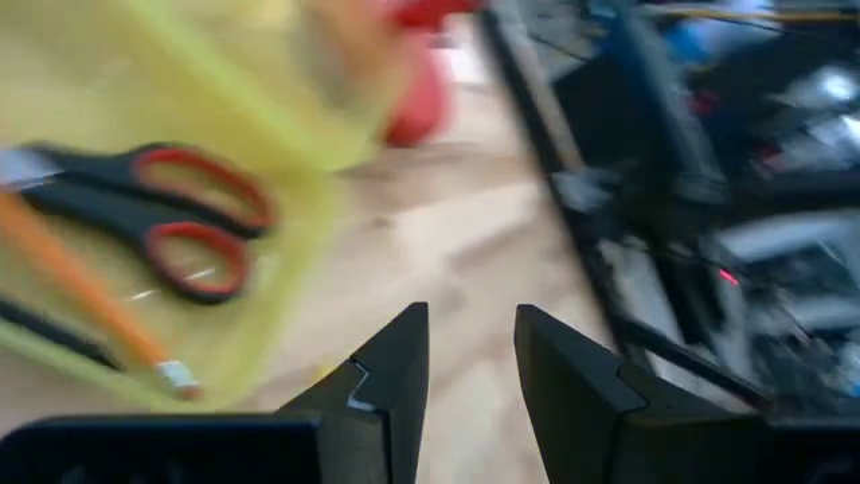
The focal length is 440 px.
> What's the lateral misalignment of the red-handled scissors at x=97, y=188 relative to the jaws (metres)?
0.151 metres left.
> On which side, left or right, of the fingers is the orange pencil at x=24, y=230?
Left.
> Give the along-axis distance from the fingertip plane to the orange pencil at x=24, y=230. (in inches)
Roughly 2.3 inches.
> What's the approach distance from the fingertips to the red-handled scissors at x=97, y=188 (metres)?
Roughly 0.080 metres.
